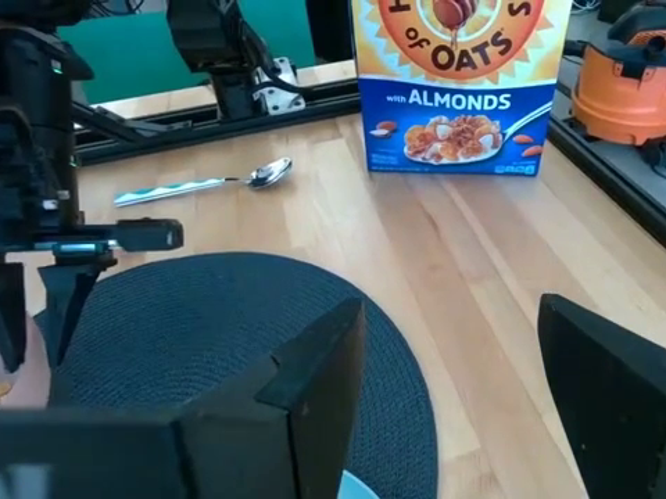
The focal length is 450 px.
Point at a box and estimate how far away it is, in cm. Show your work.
Pixel: (455, 56)
Edge pixels: (360, 87), (554, 87)
Size in the image = 554 - 360 = 194 px
True size ≈ 19.1 cm
Distance = focal length * true size / size in the image = 450 * 19.1 / 194 = 44.3 cm
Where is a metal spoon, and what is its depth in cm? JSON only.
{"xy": [274, 171], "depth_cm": 51.9}
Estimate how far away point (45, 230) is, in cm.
26.6
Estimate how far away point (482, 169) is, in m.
0.509
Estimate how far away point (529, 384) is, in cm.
32.9
